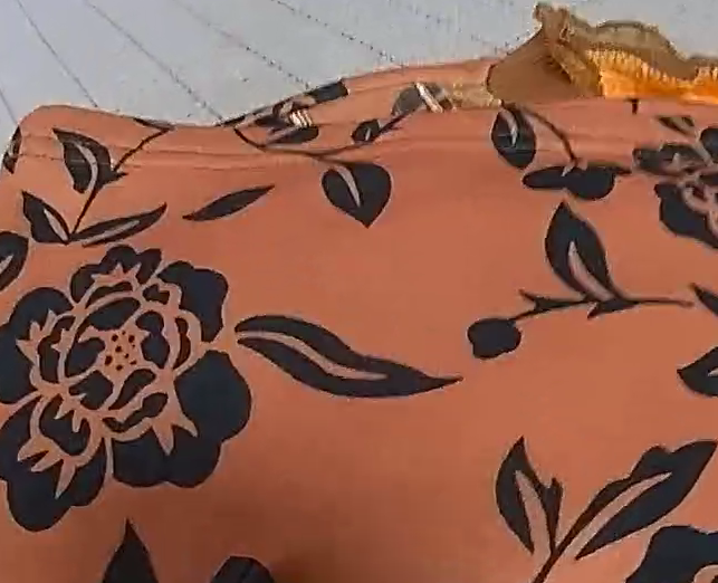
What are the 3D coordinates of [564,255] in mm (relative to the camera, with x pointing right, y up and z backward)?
(49, 9, -161)

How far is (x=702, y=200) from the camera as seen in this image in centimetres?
16.8

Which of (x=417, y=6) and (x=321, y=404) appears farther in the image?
(x=417, y=6)

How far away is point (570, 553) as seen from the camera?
0.112 meters

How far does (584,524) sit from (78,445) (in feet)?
0.359

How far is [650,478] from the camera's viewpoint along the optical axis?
11.9cm

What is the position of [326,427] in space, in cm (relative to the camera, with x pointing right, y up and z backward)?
(-0.7, -2.7, -13.9)

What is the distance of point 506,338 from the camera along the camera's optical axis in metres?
0.146

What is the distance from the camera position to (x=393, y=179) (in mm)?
189

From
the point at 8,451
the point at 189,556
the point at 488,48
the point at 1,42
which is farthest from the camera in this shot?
the point at 1,42

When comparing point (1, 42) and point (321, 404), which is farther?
point (1, 42)

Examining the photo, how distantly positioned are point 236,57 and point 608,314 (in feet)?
0.702

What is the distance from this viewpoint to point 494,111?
20.8 centimetres

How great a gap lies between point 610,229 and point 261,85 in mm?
165

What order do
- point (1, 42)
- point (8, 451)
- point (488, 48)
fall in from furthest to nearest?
point (1, 42) → point (488, 48) → point (8, 451)

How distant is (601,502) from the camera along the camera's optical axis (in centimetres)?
11.7

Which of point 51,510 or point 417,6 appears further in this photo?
point 417,6

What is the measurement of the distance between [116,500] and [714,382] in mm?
129

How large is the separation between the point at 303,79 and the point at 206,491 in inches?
7.35

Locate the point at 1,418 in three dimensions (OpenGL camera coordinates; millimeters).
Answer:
(-89, -27, -153)

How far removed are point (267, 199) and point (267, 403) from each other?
0.218ft

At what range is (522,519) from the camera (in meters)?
0.118

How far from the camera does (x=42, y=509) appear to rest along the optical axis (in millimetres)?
137
